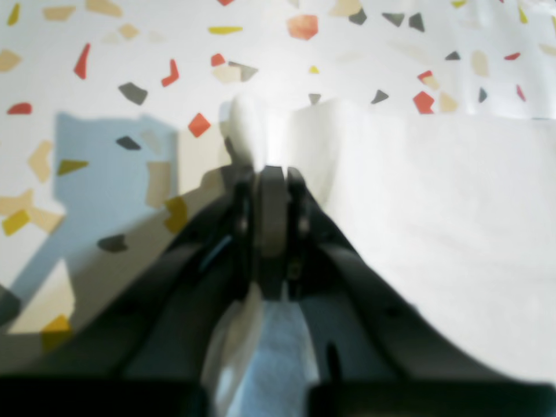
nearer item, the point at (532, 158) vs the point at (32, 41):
point at (32, 41)
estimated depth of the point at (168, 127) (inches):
5
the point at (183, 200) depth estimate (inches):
5
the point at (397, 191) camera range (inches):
6
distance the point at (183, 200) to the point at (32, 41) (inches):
4
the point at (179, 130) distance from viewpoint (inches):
5
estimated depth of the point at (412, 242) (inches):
6
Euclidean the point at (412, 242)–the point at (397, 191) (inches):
1
